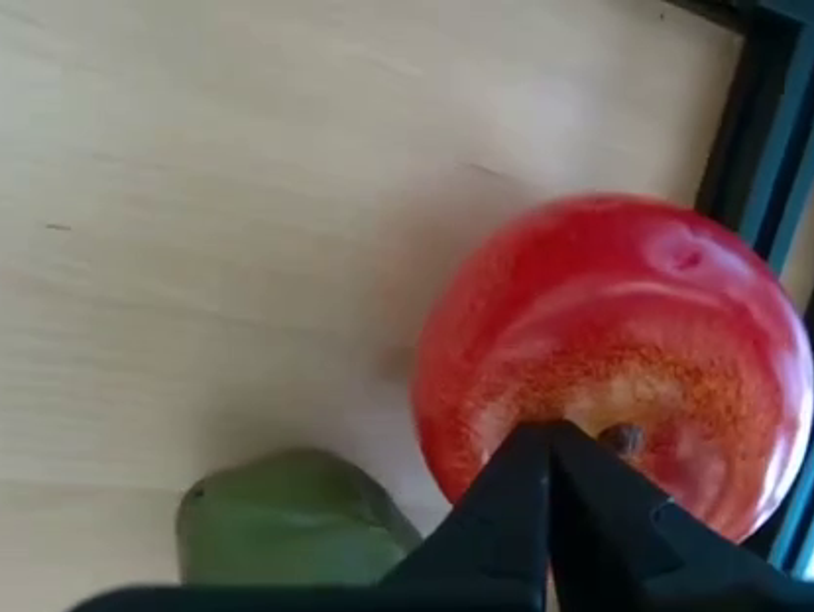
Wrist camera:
Follow the gripper's pointing line: does it get within 10mm of the red apple?
Answer:
no
Distance the end effector must still advance to draw even with the red apple? No need to be exact.
Answer:
About 8mm, forward only.
